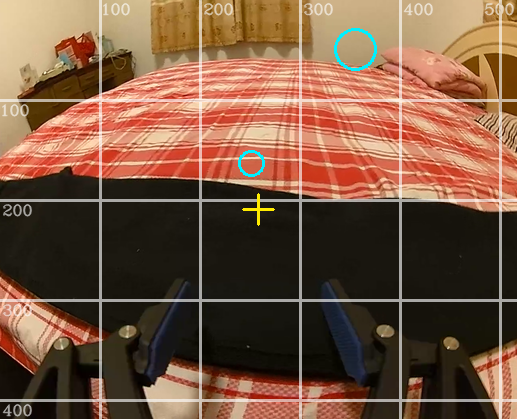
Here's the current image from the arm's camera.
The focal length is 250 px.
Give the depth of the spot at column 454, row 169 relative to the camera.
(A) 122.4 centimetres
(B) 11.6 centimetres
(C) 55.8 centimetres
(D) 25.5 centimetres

(D)

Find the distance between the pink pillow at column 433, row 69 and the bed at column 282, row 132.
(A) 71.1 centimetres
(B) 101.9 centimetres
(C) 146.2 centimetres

(B)

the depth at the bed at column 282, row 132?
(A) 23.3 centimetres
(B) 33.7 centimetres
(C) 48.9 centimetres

(B)

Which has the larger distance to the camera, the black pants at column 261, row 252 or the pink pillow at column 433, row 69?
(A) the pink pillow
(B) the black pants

(A)

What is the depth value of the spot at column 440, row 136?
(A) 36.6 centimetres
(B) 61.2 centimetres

(A)

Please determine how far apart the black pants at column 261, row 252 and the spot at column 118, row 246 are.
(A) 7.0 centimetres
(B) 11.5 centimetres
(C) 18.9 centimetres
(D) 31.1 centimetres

(B)

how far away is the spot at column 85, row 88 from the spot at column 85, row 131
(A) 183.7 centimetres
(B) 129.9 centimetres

(A)

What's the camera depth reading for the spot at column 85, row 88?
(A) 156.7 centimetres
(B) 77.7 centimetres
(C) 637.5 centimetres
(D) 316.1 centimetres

(A)

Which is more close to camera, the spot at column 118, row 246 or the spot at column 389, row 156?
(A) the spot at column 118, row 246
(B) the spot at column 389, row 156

(A)

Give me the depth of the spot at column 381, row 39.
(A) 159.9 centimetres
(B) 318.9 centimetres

(A)

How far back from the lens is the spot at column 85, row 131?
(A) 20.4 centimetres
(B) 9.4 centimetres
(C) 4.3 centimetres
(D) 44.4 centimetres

(D)

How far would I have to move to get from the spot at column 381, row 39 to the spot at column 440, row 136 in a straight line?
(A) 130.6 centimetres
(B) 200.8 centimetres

(B)

